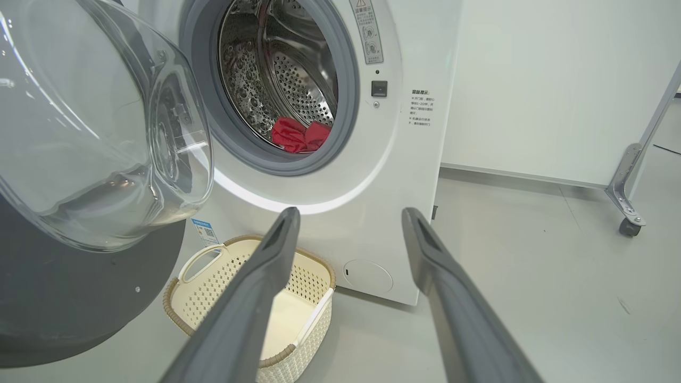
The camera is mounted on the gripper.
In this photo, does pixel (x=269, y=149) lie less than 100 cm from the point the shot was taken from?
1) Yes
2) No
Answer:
1
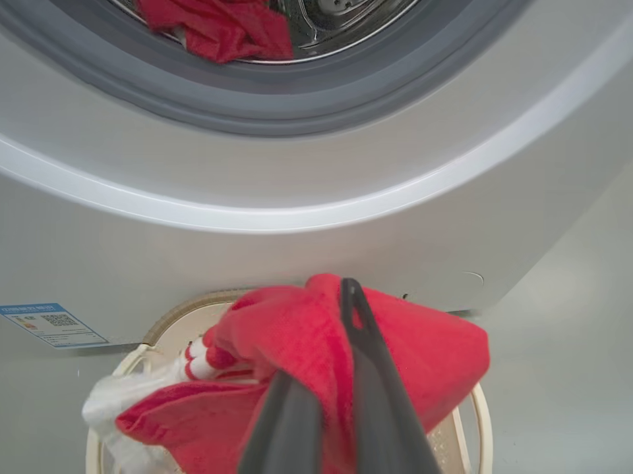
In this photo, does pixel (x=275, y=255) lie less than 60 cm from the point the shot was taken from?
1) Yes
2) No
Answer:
1
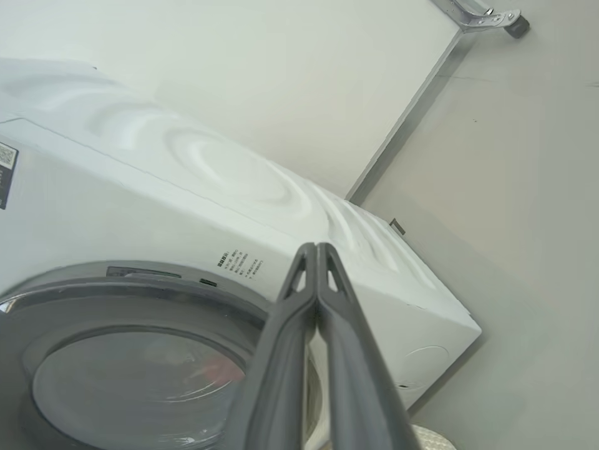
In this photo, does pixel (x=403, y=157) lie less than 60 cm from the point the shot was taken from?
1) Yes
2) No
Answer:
2
